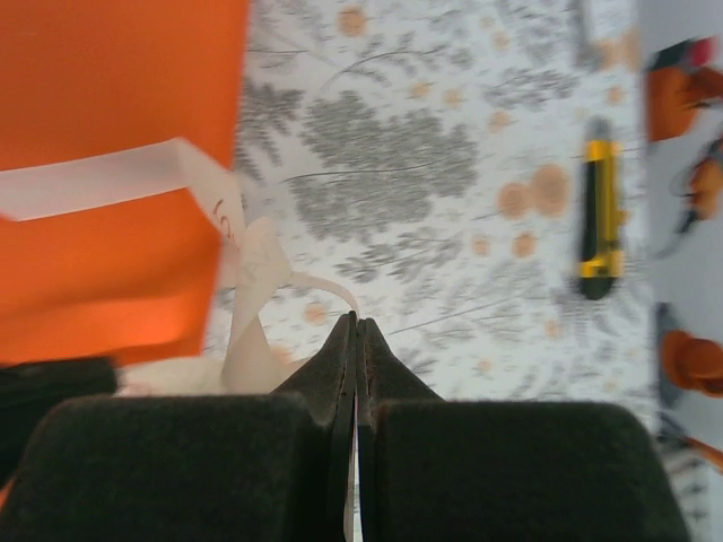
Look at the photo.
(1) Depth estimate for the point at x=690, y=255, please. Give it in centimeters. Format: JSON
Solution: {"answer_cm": 46.7}
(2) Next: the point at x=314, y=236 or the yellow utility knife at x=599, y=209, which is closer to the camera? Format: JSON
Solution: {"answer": "point at x=314, y=236"}
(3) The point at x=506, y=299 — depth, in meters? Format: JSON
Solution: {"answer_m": 0.373}
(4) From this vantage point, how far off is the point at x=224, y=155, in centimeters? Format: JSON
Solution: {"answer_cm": 27.4}
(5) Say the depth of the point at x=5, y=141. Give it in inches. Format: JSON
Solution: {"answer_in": 8.3}
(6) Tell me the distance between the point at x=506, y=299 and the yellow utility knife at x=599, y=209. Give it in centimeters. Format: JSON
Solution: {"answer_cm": 11.9}
